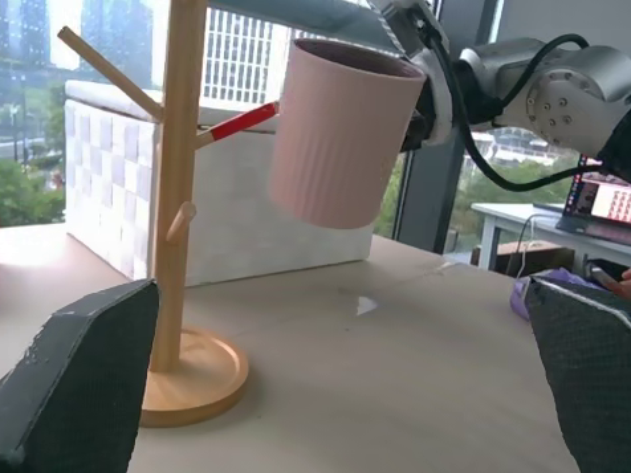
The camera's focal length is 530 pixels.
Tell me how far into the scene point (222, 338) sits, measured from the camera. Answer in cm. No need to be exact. about 43 cm
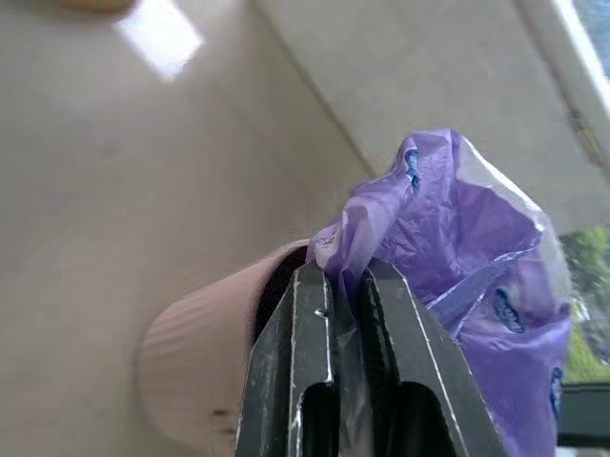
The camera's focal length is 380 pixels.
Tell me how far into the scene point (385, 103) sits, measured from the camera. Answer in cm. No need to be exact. about 34 cm
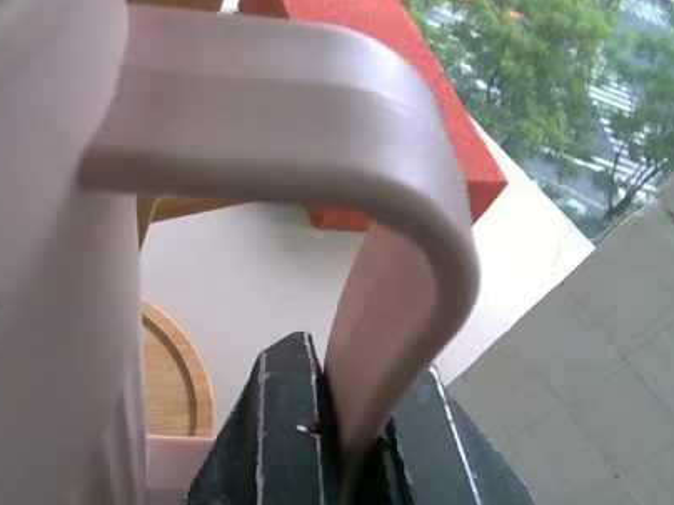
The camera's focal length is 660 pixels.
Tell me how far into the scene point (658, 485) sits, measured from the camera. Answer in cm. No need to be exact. about 21 cm
